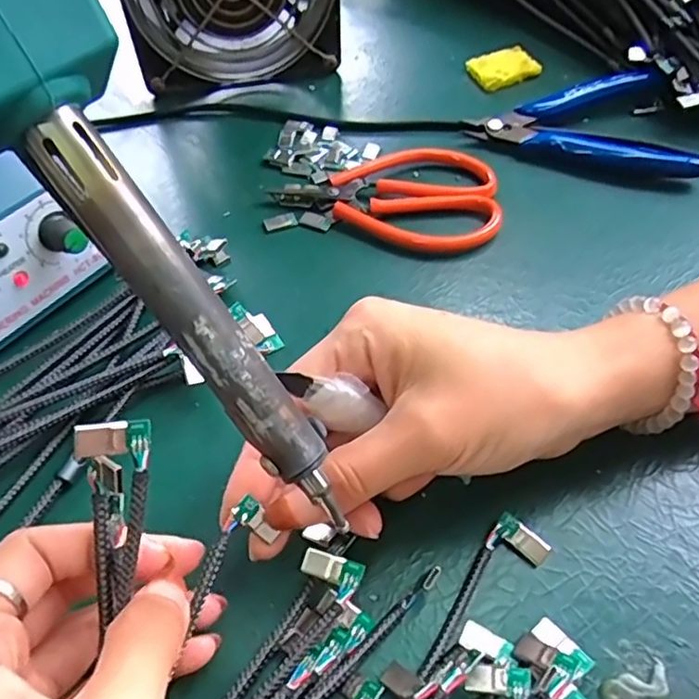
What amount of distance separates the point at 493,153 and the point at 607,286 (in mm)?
104

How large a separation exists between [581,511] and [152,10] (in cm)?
32.8

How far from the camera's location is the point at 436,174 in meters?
0.340

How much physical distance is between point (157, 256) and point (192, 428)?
0.133 m

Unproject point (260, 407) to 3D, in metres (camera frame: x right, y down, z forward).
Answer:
(-0.019, 0.012, 0.131)

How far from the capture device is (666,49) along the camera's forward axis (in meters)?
0.359

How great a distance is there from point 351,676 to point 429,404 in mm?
88

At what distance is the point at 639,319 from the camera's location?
212 millimetres

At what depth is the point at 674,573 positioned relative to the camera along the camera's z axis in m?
0.215

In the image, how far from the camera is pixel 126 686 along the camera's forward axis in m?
0.141

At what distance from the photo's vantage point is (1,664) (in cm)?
14.7

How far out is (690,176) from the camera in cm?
32.3

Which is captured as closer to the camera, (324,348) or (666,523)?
(324,348)

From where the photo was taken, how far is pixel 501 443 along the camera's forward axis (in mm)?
188

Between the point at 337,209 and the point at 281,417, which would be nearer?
the point at 281,417

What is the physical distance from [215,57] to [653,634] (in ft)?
1.174

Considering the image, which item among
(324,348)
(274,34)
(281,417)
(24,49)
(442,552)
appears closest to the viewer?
(24,49)

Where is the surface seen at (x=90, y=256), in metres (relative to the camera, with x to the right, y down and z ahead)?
(-0.116, -0.042, 0.285)

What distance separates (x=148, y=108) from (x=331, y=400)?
0.889ft

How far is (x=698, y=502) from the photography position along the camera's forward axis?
22.9 cm

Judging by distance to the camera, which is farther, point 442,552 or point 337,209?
point 337,209

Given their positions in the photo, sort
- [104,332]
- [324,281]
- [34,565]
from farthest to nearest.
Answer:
[324,281] > [104,332] > [34,565]

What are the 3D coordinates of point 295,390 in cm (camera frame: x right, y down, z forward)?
(-1.7, 1.3, 19.4)
